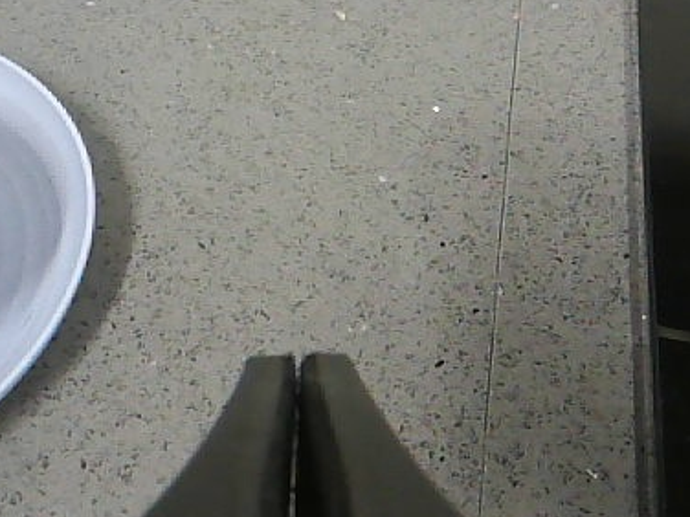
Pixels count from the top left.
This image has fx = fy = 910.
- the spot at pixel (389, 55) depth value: 454 millimetres
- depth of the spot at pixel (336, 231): 388 millimetres
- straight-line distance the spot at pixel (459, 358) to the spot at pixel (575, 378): 44 millimetres
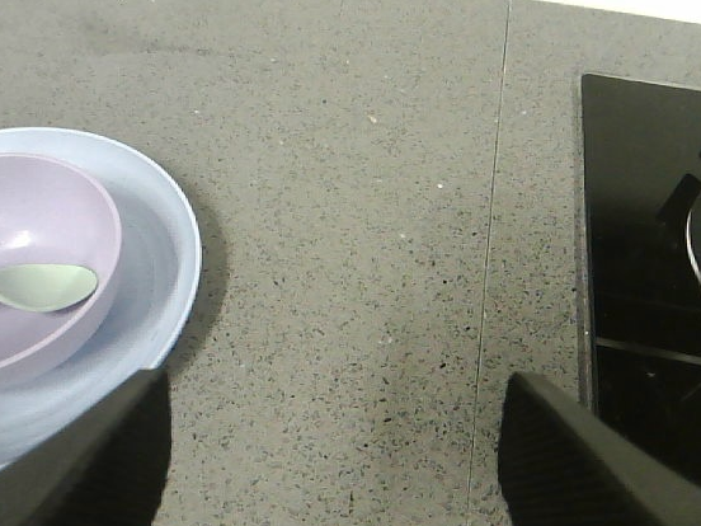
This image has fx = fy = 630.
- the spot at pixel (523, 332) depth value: 361 millimetres
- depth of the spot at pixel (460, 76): 504 millimetres
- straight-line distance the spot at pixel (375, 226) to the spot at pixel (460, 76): 174 millimetres
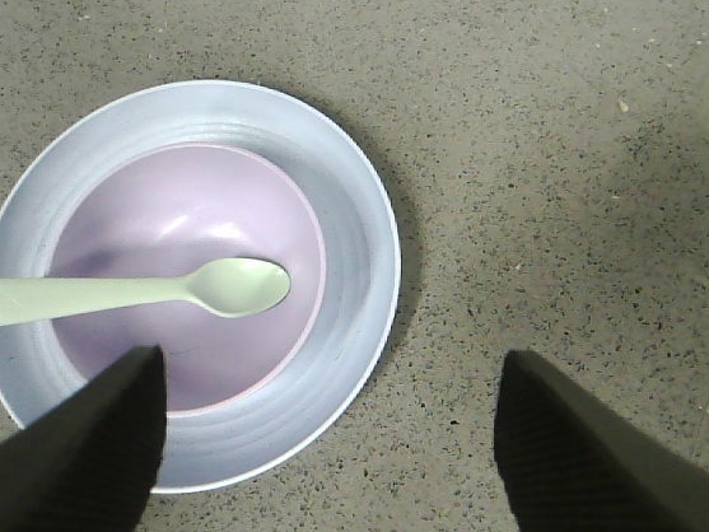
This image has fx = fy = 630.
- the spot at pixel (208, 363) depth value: 329 millimetres
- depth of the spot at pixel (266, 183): 323 millimetres
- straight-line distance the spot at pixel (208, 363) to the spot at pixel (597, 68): 293 millimetres
